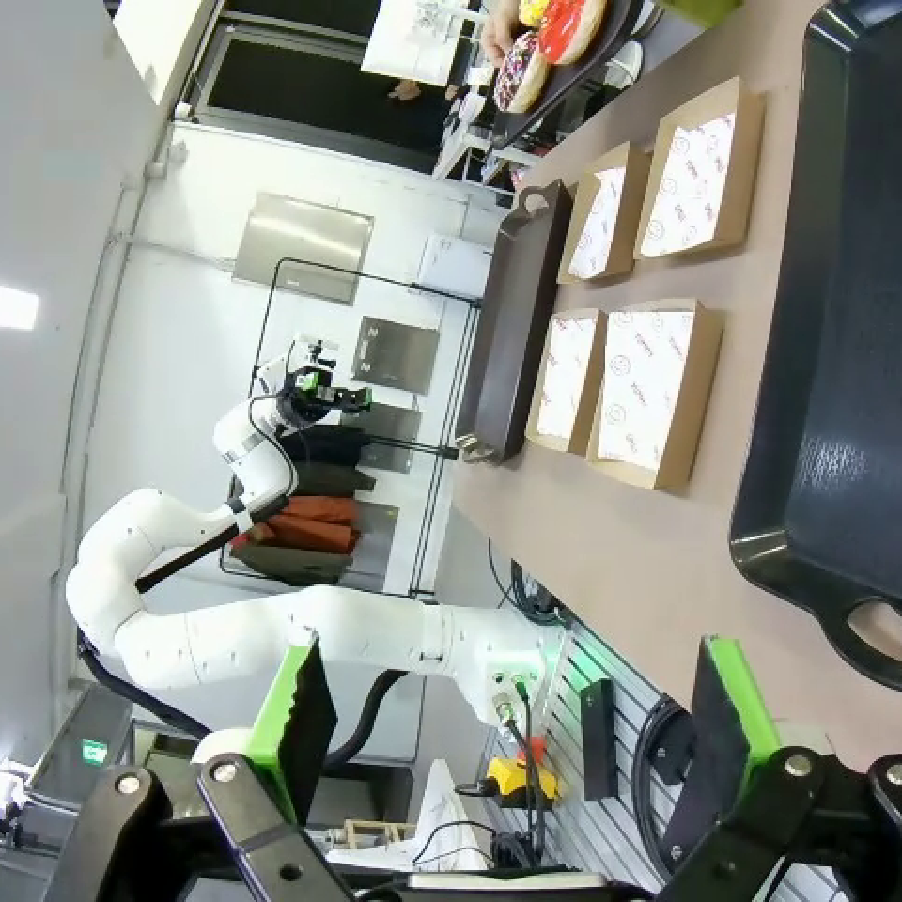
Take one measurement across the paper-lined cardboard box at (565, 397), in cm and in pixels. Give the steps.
Physical size: about 15.0 cm
Endpoints: (554, 449), (585, 310)
Size in pixels = sqrt((585 - 554)^2 + (449 - 310)^2) = 142 px
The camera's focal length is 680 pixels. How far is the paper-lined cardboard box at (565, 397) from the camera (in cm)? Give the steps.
Distance from the camera = focal length * physical size / size in pixels = 680 * 15.0 / 142 = 71.8 cm
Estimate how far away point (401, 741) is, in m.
4.543
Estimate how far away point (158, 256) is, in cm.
370.6
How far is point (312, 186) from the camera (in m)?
3.934
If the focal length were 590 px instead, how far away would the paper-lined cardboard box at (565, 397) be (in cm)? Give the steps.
Distance from the camera = focal length * physical size / size in pixels = 590 * 15.0 / 142 = 62.3 cm
